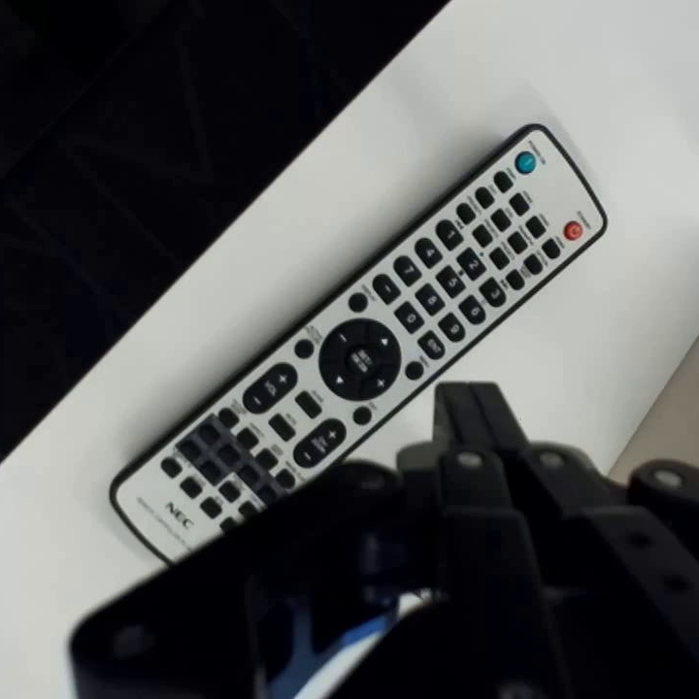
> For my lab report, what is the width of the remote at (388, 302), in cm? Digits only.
4.7
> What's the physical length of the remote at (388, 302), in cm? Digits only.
20.5
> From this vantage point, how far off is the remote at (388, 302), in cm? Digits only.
25.3
